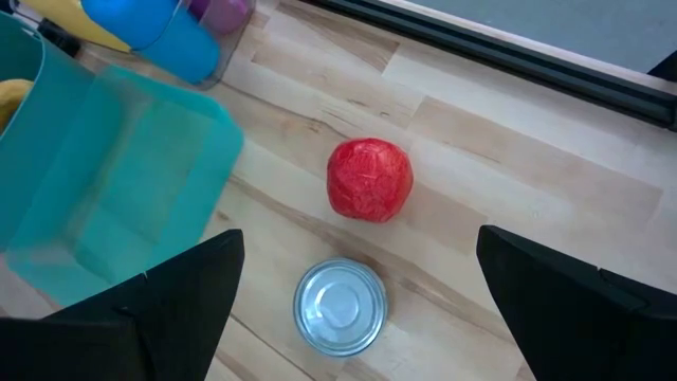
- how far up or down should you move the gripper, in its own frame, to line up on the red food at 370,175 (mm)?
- The gripper's vertical error to the red food at 370,175, expressed in its own frame, is 32 mm down.
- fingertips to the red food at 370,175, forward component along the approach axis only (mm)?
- 171 mm ahead.
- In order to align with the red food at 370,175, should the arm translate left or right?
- For the red food at 370,175, it's right.
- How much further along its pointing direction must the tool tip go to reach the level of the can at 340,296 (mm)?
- Estimated 158 mm.
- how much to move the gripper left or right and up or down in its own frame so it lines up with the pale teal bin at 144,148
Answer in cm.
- Shift 26.0 cm to the left and 5.2 cm down.
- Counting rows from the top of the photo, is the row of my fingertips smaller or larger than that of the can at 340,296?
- The row number is smaller for the fingertips.
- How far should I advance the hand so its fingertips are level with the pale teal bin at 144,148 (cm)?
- Estimated 33.8 cm.
